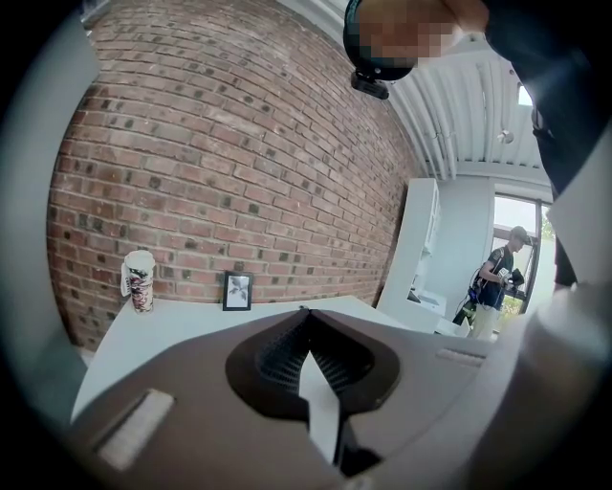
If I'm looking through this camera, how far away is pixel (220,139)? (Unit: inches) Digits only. 15.3
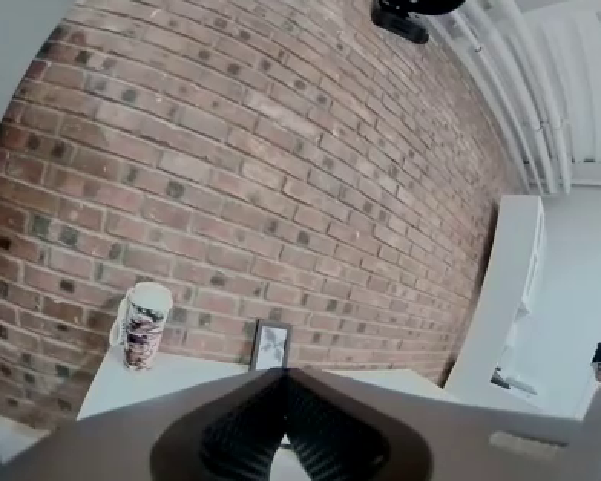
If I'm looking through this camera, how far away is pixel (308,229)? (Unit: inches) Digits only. 25.6
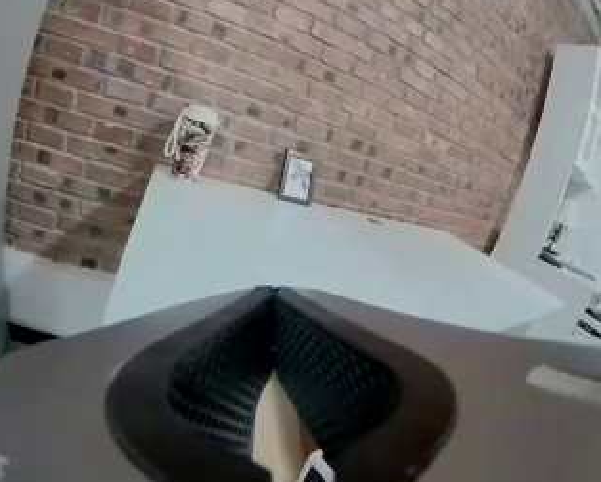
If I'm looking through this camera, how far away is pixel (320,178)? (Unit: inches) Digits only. 36.3
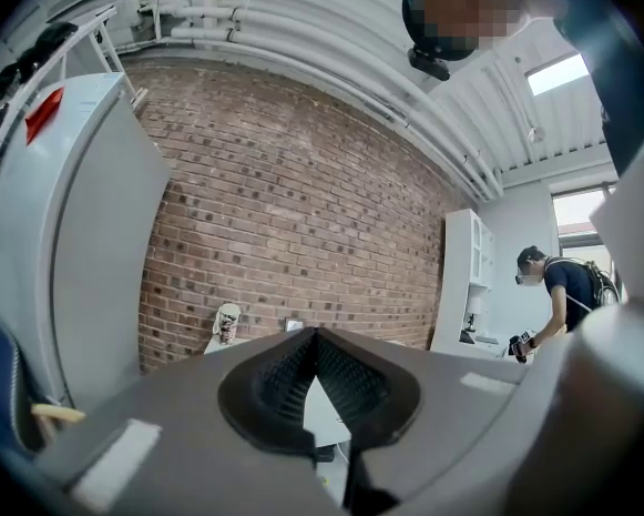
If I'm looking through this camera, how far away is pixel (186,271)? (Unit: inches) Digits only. 25.9
